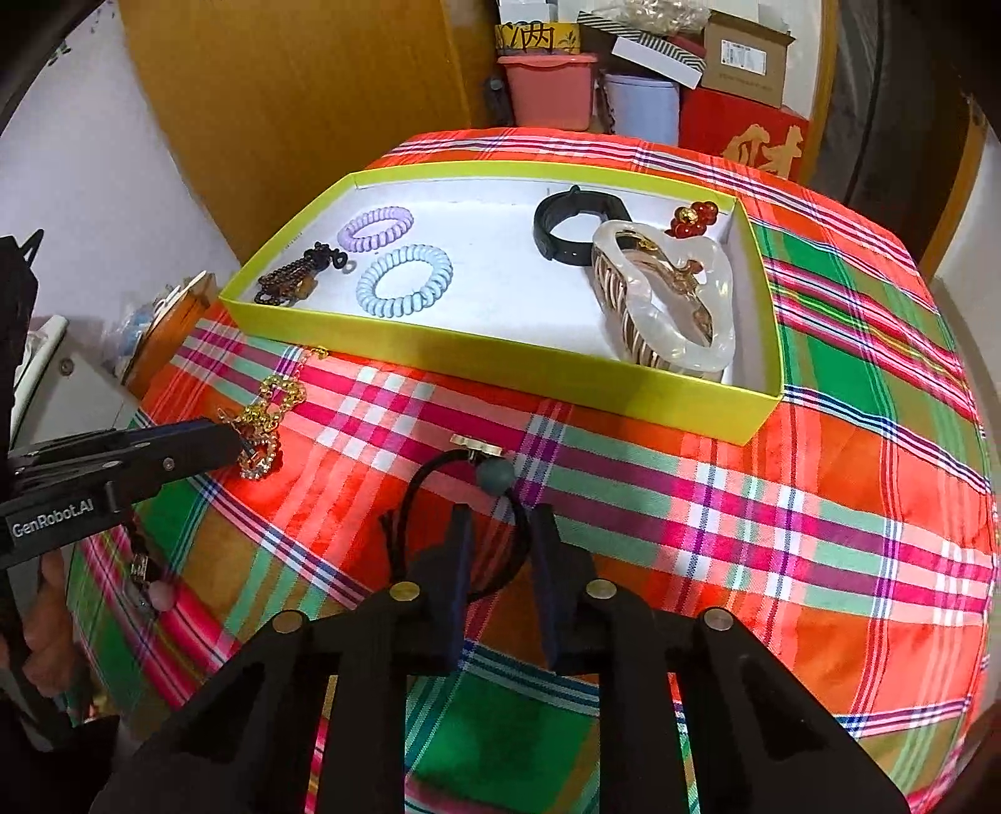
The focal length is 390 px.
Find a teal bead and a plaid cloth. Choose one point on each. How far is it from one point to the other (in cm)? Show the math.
Teal bead: at (495, 473), depth ≈ 12.7 cm
Plaid cloth: at (704, 524), depth ≈ 11.6 cm
Offset across the image ≈ 7.4 cm
Depth offset = 12.7 - 11.6 = 1.1 cm
Total distance = √(offset across the image² + depth offset²) = √(7.4² + 1.1²) = 7.5 cm
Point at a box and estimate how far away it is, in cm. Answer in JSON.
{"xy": [756, 139], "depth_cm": 65.6}
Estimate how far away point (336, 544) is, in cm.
13.1
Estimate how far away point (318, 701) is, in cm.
5.6
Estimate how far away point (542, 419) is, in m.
0.15
